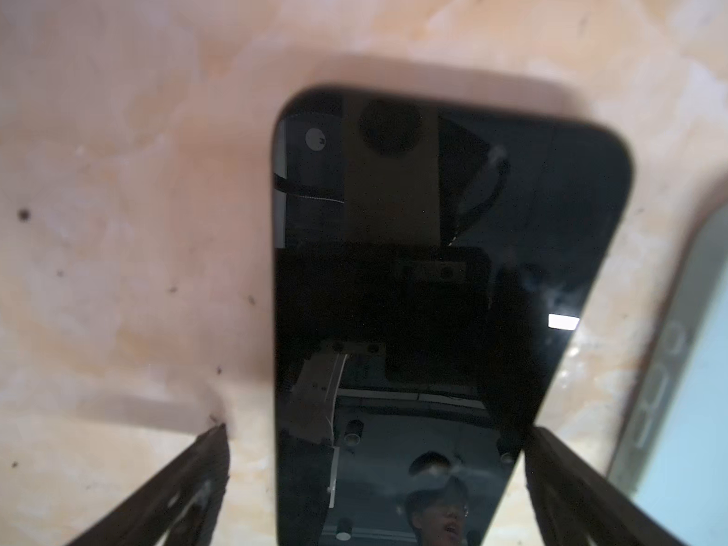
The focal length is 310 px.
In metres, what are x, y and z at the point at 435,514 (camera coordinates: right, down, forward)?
(0.024, 0.074, 0.102)

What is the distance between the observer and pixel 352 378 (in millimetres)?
82

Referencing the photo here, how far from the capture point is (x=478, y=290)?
0.071 metres

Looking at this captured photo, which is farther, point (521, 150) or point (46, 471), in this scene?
point (46, 471)

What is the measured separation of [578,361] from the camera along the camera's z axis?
0.086 meters

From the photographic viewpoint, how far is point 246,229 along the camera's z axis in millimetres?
77

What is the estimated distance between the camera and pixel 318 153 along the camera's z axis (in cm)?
6.4

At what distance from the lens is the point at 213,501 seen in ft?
0.297

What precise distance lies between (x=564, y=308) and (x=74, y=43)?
4.61 inches

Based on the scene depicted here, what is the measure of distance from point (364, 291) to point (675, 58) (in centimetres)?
7.7

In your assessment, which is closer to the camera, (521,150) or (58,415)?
(521,150)

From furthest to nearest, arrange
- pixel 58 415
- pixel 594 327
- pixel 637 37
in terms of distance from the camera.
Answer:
pixel 58 415 > pixel 594 327 > pixel 637 37

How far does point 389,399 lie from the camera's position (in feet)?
0.275

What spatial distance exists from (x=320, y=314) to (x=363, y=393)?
0.025m

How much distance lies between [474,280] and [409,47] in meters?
0.047

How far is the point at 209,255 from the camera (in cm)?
8.1

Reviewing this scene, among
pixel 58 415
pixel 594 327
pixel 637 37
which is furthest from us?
pixel 58 415

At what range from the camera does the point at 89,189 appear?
7.6cm

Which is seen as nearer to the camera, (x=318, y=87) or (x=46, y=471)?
(x=318, y=87)

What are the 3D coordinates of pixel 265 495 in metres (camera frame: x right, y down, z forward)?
(-0.035, 0.074, 0.114)

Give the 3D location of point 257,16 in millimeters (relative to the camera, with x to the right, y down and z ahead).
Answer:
(-21, -47, 61)

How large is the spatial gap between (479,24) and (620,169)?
0.038m

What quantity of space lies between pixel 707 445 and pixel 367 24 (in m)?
0.146
